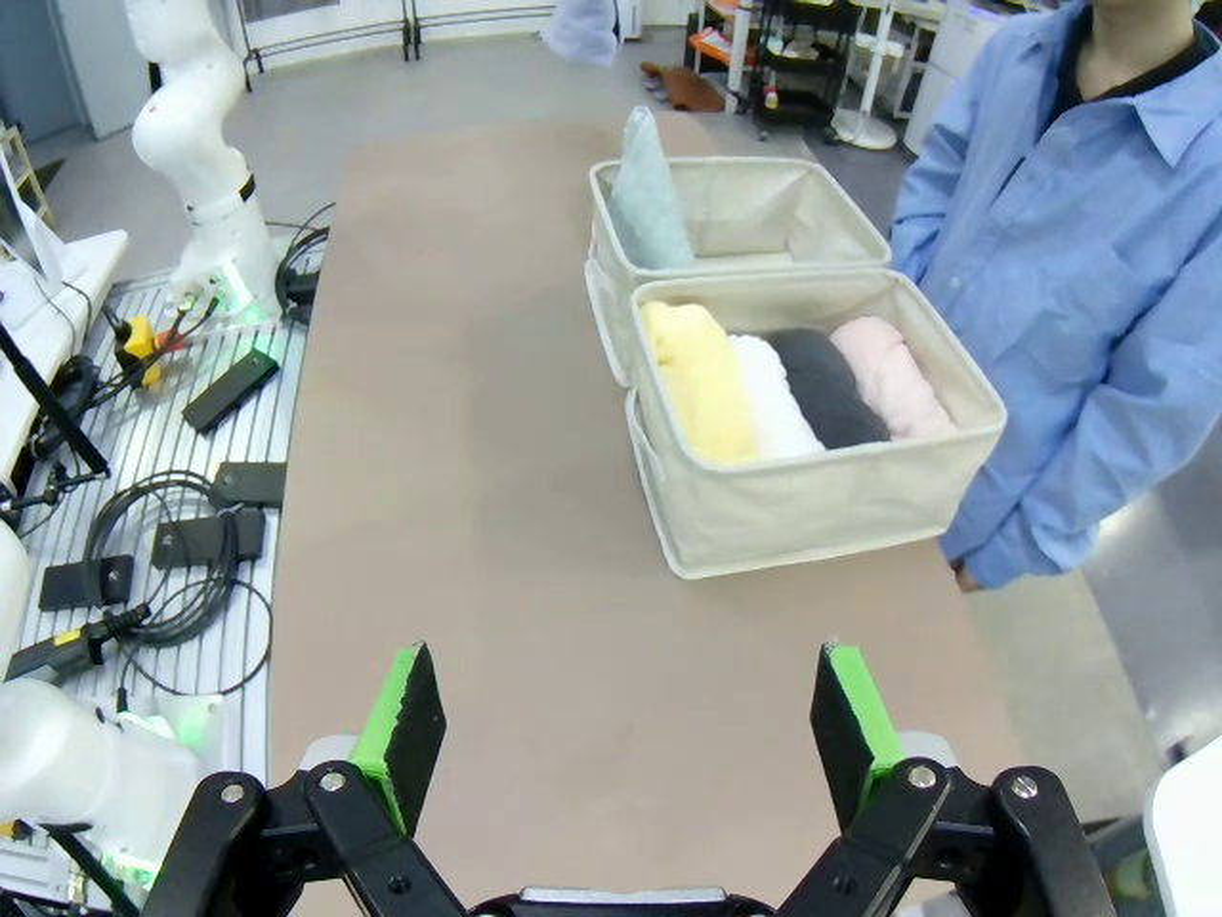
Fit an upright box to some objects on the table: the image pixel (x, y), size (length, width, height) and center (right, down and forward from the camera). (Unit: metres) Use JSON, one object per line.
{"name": "beige fabric storage bin", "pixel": [709, 520], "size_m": [0.303, 0.237, 0.138], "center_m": [0.169, -0.042, 0.600]}

